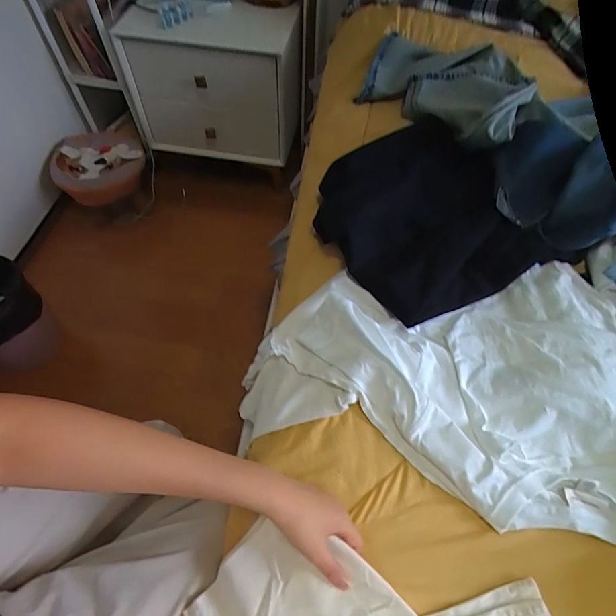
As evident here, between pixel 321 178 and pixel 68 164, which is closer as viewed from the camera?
pixel 321 178

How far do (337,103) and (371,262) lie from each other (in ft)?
1.354

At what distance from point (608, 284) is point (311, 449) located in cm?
48.3

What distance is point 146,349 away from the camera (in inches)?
41.93

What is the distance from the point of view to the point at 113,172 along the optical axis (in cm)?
115.1

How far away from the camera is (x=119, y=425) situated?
333 mm

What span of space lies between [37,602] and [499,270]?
671mm

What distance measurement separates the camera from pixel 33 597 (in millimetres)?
380

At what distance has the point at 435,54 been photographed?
31.89 inches

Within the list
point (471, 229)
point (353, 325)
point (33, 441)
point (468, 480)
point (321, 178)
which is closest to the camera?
point (33, 441)

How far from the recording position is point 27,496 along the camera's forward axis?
1.500 feet

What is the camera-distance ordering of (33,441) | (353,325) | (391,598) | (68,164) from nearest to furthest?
(33,441) < (391,598) < (353,325) < (68,164)

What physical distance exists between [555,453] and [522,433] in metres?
0.041

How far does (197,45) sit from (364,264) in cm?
80.5

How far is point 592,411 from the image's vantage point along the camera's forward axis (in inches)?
18.11

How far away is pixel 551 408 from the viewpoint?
469 mm

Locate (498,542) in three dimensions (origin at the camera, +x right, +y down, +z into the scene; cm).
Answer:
(20.3, 25.0, 42.6)

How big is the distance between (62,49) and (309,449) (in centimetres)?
132.5

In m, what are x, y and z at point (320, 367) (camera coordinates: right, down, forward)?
(0.016, 0.077, 0.516)

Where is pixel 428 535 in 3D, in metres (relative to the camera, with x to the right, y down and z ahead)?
(0.129, 0.244, 0.428)

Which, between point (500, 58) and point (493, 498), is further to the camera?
point (500, 58)

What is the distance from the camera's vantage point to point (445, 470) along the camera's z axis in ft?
1.461

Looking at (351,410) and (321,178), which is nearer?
(351,410)
